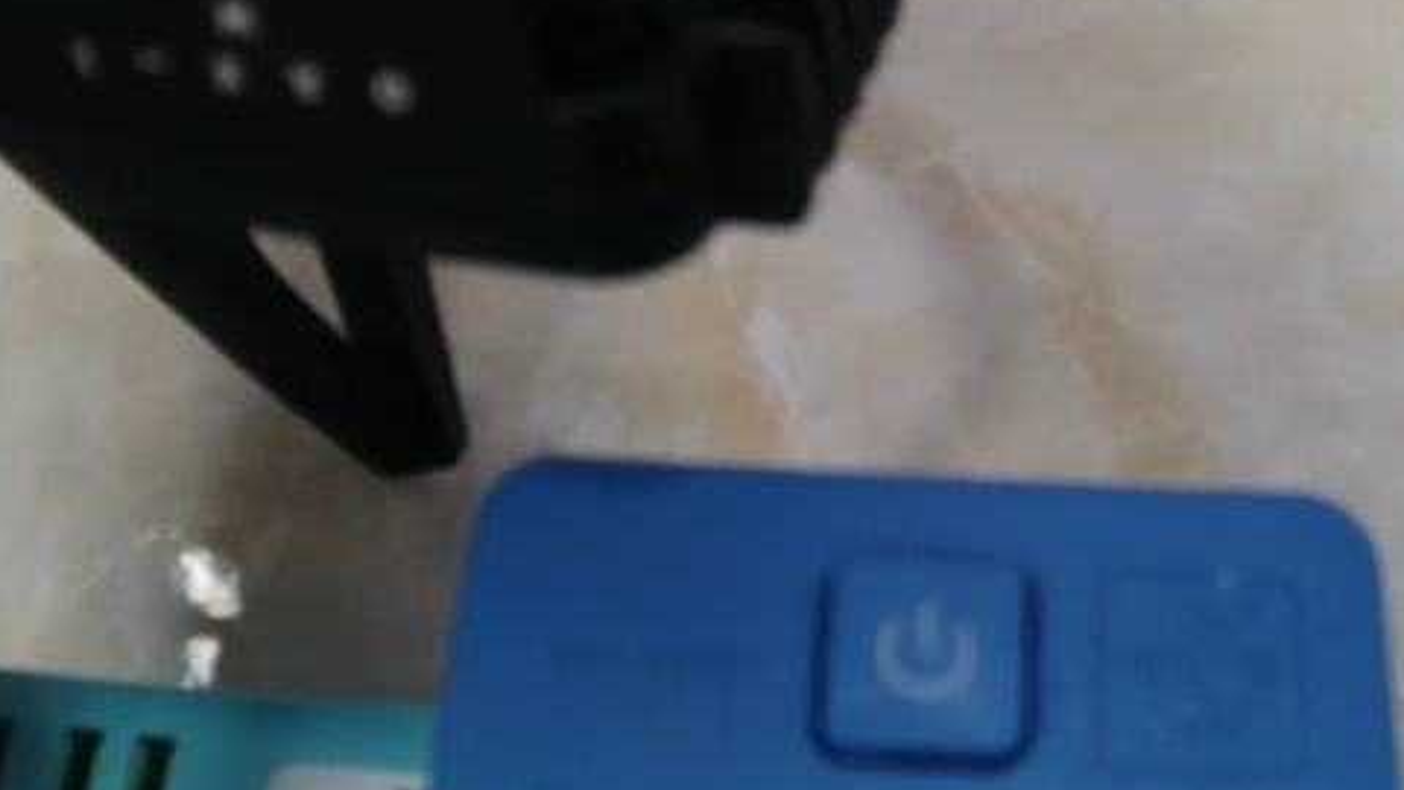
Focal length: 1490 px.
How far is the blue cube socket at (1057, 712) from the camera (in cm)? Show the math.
Physical span ~ 5.9 cm
Edges: (443, 712), (1390, 712)
Span in pixels = 1390 - 443 = 947 px
Distance = focal length * physical span / span in pixels = 1490 * 5.9 / 947 = 9.3 cm
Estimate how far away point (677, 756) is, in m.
0.087
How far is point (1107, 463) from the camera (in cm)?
19.1
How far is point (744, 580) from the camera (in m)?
0.094
